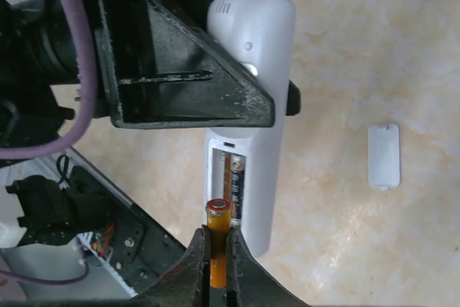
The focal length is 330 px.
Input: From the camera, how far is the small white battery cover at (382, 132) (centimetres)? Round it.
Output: About 32cm from the camera.
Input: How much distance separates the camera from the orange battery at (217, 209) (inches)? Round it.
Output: That's 5in.
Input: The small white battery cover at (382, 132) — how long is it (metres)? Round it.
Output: About 0.06m.
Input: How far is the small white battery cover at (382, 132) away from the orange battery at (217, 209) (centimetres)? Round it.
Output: Around 24cm.
